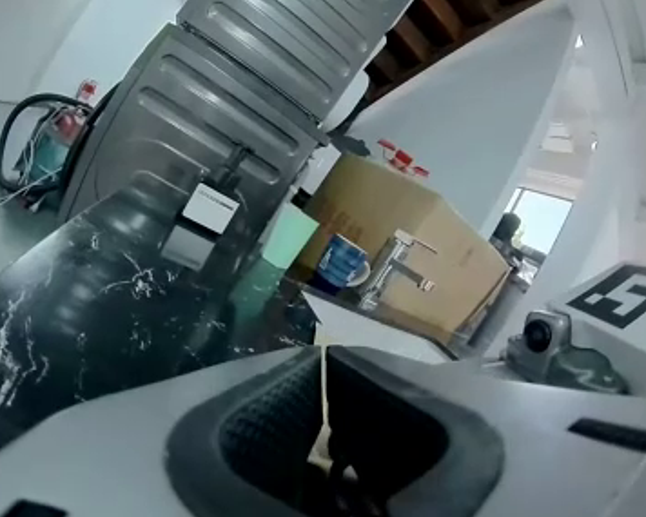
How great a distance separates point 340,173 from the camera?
3.203 ft

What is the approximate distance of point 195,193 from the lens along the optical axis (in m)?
0.336

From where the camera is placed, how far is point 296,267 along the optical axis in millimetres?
505

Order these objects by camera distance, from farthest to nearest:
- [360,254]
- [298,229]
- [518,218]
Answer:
[518,218]
[360,254]
[298,229]

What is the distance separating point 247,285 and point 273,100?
527 millimetres

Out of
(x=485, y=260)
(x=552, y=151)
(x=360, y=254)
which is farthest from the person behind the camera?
(x=552, y=151)

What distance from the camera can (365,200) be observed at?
0.801 m

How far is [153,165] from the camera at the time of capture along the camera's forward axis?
1.900 feet

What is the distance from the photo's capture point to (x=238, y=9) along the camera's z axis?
47.7 centimetres

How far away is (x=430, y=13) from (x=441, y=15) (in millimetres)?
73

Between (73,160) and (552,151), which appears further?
(552,151)

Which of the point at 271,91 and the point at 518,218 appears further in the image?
the point at 518,218

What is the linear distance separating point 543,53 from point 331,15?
52.14 inches

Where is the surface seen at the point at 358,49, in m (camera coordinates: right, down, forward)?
(0.101, -0.576, 0.623)

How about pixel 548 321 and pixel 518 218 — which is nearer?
pixel 548 321

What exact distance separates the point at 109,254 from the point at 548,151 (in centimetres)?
447.3

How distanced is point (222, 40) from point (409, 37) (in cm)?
156.5

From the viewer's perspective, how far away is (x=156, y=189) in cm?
38.5

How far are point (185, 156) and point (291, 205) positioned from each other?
1.199 feet

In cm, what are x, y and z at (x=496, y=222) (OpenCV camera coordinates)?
(77.9, -14.4, 110.6)

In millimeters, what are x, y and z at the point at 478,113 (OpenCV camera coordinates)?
(868, -778, 1257)

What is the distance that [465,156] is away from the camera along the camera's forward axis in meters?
1.249

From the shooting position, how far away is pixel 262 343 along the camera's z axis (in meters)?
0.222
